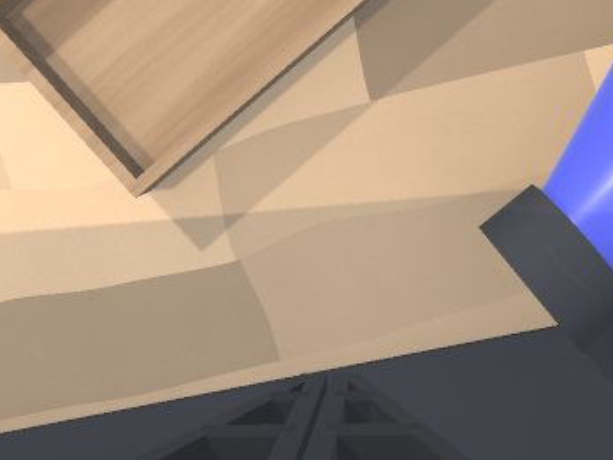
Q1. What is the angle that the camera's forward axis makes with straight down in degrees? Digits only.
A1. 12

